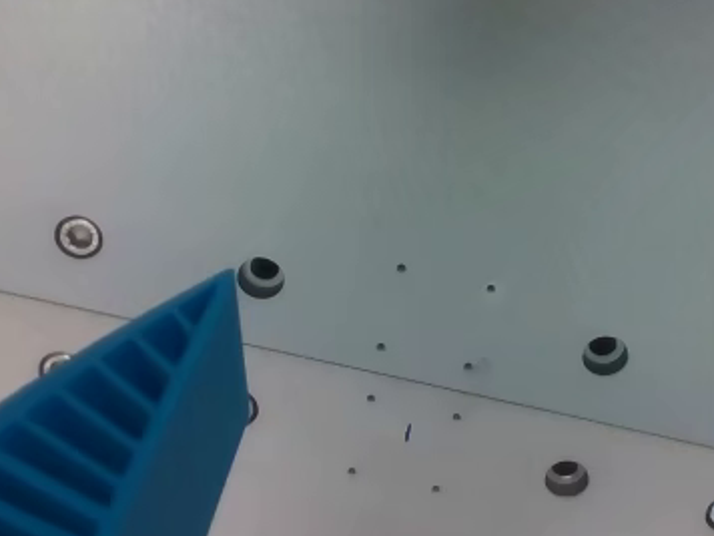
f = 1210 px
What is the range offset of pixel (696, 436) behind the bare plate at (424, 17)? Reply in plain English.
2.6in behind.
From this vantage point, how far off is pixel (496, 470)? Reply in plain English.
About 20.2in from the camera.
Please determine whether pixel (420, 89) is closer to the camera than pixel (700, 502).
Yes.
How far away does pixel (57, 255) sit from the point where this was shot? Reply in plain English.
Looks like 19.1in.
Range to pixel (17, 225)? Reply in plain English.
I'd say 19.0in.
